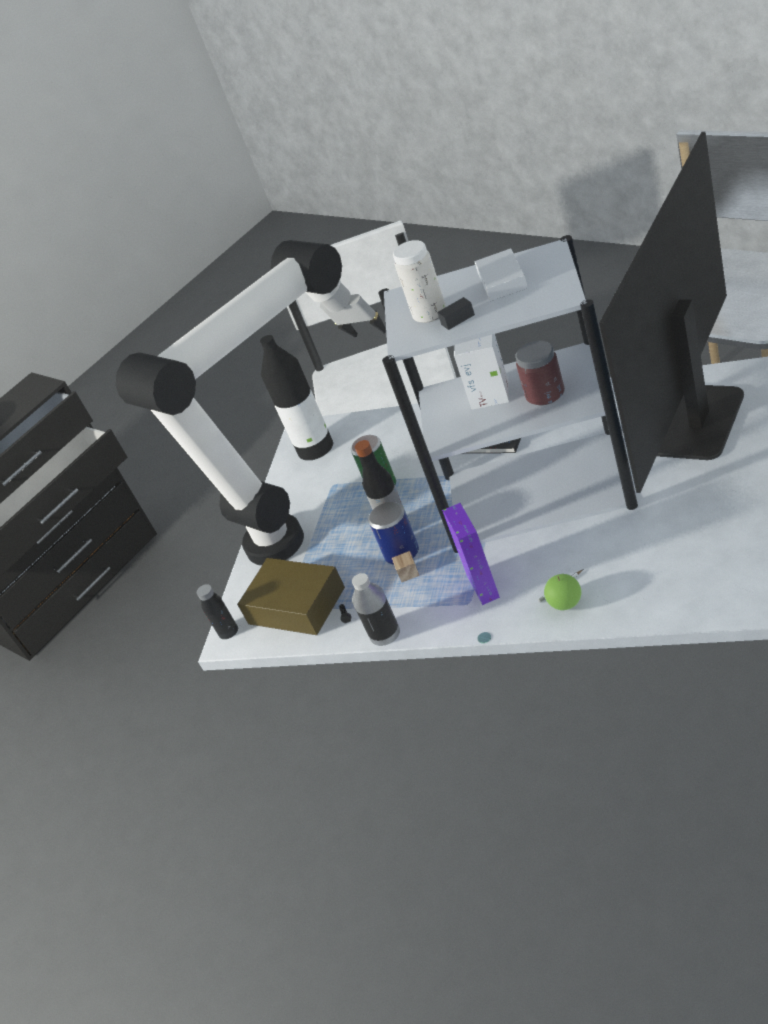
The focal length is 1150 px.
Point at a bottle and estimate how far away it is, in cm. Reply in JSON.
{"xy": [294, 401], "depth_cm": 250.9}
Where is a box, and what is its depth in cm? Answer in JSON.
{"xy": [471, 553], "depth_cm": 204.2}
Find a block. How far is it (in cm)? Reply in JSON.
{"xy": [456, 313], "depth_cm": 195.6}
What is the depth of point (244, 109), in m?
5.38
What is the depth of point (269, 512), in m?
2.32
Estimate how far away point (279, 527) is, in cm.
235.4
